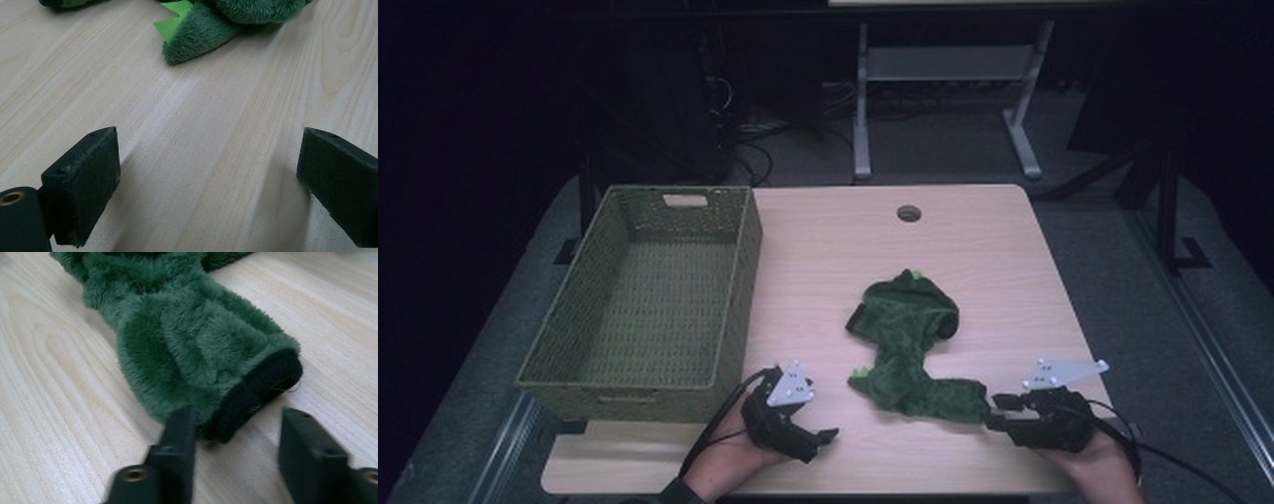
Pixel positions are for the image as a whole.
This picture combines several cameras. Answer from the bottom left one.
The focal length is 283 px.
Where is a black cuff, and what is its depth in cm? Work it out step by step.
Location: (256, 394)
Opposite edges: (204, 435), (297, 356)
Apparent size = √((297 - 204)² + (435 - 356)²) = 122 px
Real size ≈ 4.2 cm
Depth = focal length × real size / apparent size = 283 × 4.2 / 122 = 9.7 cm
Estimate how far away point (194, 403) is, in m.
0.097
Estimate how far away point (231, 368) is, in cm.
9.8
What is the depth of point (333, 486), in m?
0.069
